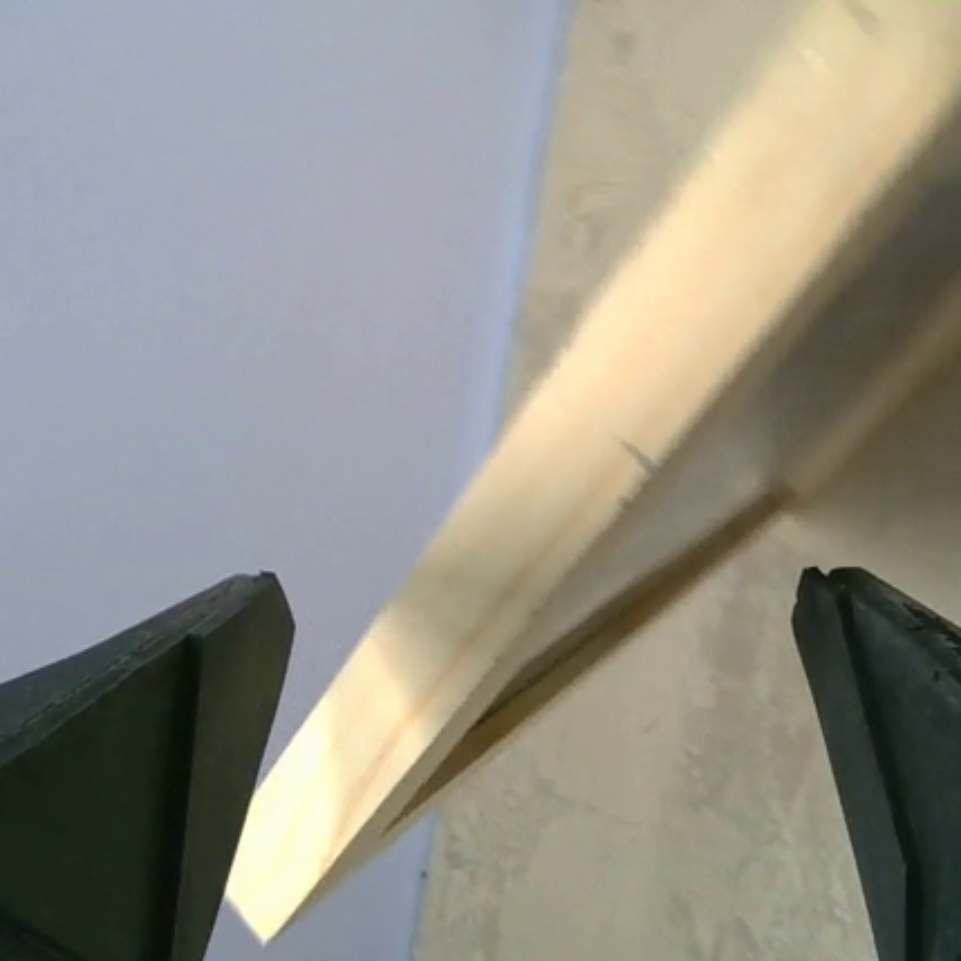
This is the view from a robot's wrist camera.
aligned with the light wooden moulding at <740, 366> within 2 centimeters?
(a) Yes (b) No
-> b
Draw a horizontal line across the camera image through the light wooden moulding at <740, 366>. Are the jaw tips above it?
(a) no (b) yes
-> a
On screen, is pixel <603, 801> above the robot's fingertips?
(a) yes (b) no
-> b
